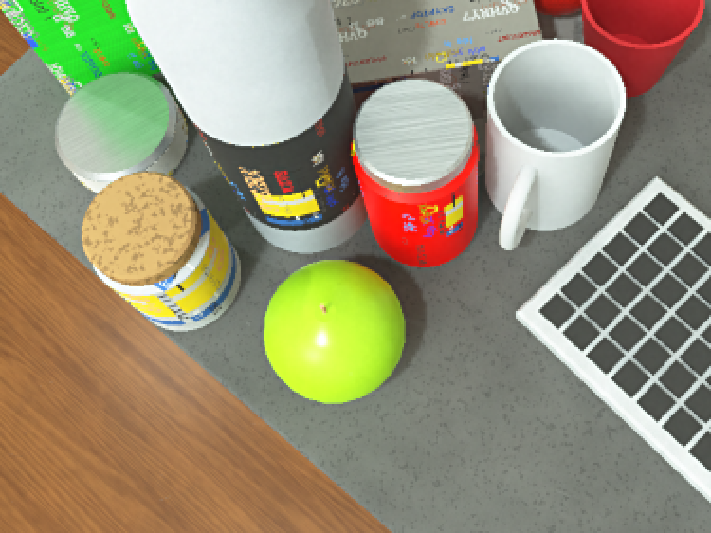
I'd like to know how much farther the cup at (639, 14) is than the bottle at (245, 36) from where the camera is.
Depth difference is 0.225 meters.
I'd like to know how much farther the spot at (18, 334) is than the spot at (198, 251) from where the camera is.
Depth difference is 0.814 meters.
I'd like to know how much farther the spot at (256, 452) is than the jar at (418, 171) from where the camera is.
Depth difference is 0.764 meters.
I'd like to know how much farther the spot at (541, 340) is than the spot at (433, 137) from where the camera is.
Depth difference is 0.084 meters.
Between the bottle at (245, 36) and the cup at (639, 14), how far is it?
Approximately 0.338 meters.
